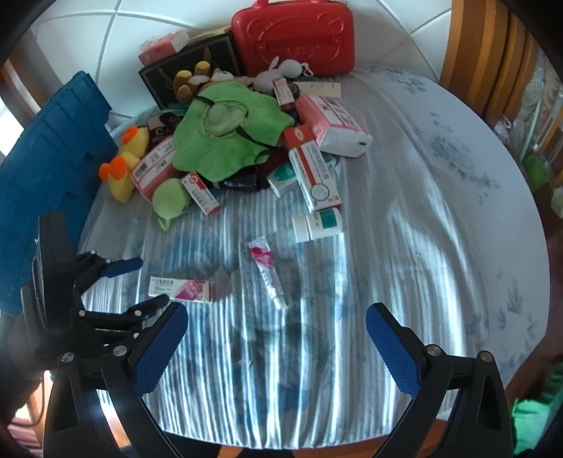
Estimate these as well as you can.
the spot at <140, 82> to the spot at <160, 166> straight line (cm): 52.2
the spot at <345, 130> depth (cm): 28.6
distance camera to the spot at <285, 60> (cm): 41.0
